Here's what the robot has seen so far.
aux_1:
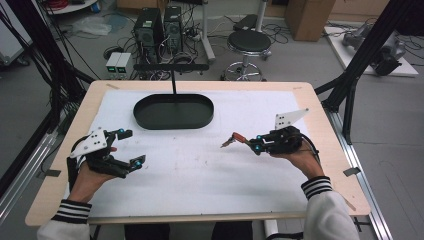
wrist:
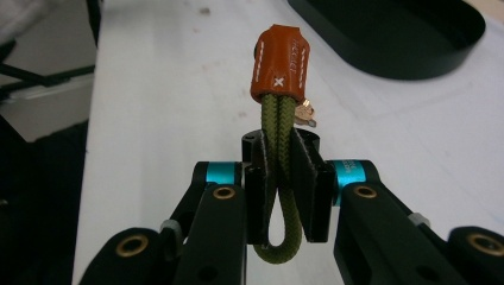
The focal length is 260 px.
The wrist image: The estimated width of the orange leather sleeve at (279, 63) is 1.9 cm.
